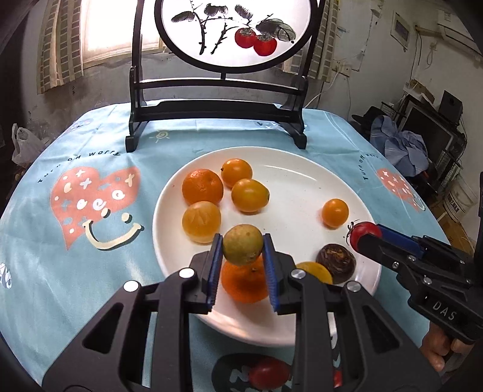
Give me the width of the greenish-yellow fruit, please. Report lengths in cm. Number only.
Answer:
2.5
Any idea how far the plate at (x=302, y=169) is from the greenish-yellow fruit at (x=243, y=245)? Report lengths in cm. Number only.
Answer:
20.1
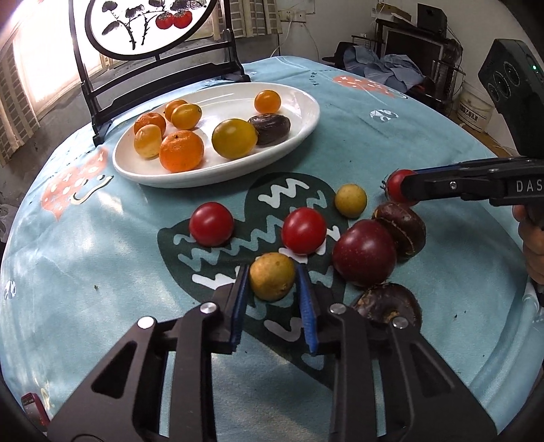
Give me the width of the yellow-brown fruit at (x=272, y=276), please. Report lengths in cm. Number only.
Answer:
2.6
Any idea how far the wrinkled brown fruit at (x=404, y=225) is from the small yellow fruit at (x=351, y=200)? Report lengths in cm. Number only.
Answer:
4.4
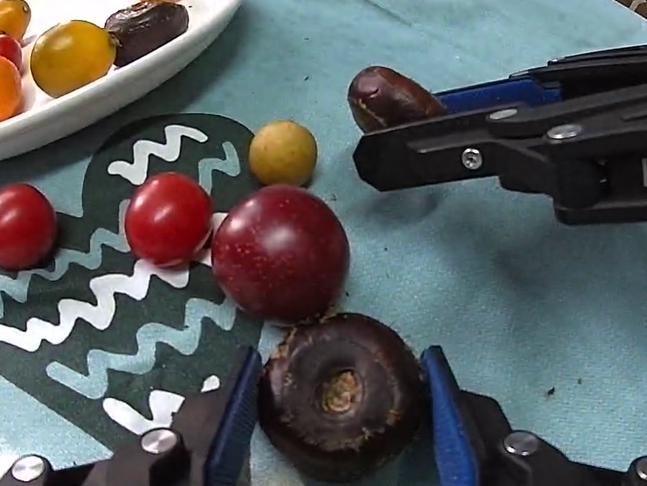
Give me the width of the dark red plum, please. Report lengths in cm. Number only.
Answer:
3.8
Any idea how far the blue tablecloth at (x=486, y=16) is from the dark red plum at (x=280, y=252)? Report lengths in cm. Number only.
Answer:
22.3
